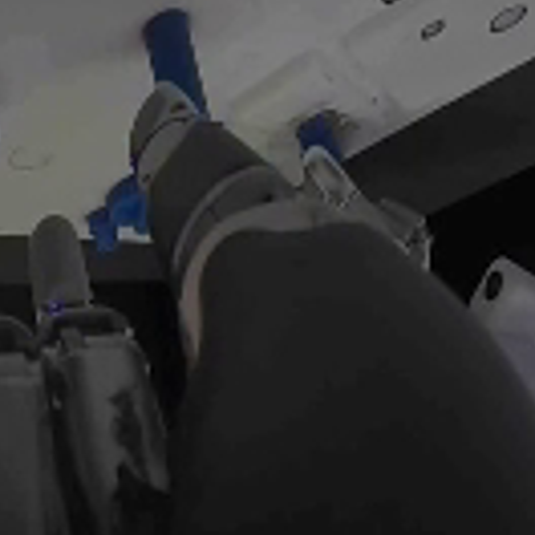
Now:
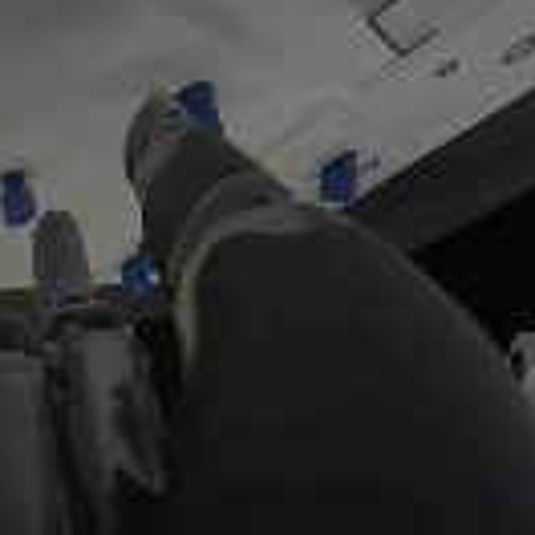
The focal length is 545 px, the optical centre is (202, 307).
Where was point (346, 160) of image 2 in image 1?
[324, 119]
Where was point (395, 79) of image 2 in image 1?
[379, 35]
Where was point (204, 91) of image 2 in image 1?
[179, 21]
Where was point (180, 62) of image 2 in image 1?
out of view
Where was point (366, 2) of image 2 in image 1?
out of view
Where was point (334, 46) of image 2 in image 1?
out of view
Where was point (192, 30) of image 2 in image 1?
out of view
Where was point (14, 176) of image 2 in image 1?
out of view
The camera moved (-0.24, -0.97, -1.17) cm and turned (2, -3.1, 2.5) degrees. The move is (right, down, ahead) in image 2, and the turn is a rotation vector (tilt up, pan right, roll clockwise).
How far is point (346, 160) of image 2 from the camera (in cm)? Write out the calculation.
In image 1: (324, 119)
Lens distortion: too large to triangulate
Estimated depth ≈ 30.8 cm
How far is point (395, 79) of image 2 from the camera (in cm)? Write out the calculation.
In image 1: (379, 35)
Lens distortion: too large to triangulate
Estimated depth ≈ 25.1 cm
